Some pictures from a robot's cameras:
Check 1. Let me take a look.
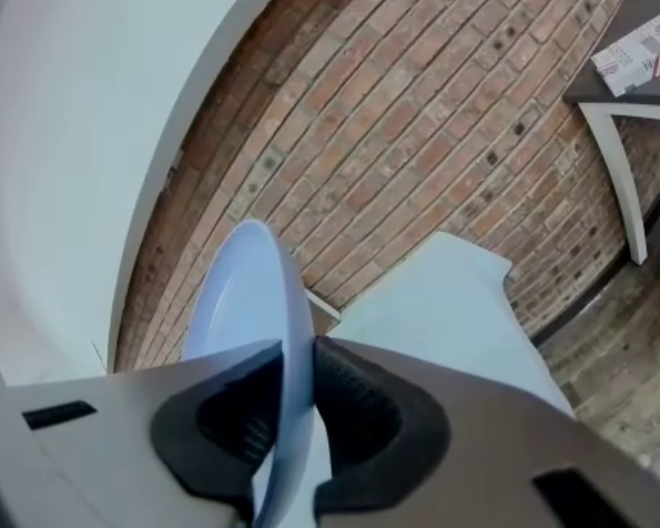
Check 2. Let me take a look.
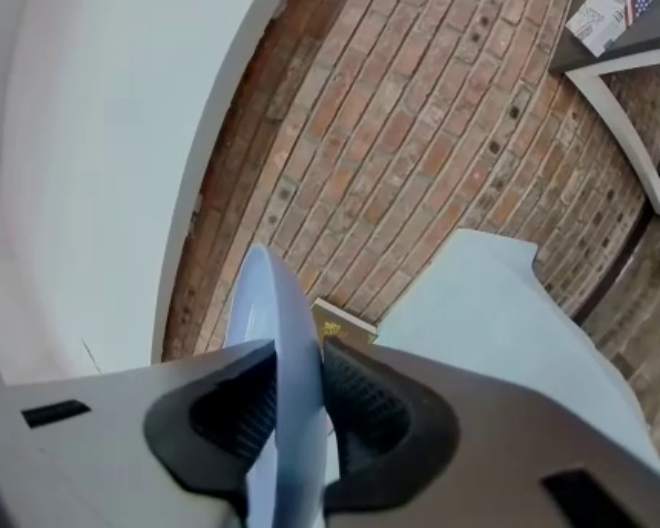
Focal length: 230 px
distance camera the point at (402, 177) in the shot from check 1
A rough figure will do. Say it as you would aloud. Fifty-three centimetres.
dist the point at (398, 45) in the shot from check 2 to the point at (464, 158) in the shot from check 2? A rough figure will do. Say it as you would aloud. Thirty-two centimetres.
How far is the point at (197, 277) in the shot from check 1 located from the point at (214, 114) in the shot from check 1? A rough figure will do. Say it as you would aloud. Fifty-six centimetres.
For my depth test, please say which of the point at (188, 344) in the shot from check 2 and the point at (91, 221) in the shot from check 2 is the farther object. The point at (188, 344) in the shot from check 2.
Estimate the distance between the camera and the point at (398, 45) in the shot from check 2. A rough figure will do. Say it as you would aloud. Thirty-nine centimetres.
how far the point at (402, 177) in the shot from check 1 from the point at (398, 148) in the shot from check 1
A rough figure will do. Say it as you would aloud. Seven centimetres.
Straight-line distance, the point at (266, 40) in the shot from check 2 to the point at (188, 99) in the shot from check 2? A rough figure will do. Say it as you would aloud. Twenty-six centimetres.
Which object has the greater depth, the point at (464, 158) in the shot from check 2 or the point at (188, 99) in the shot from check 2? The point at (464, 158) in the shot from check 2.
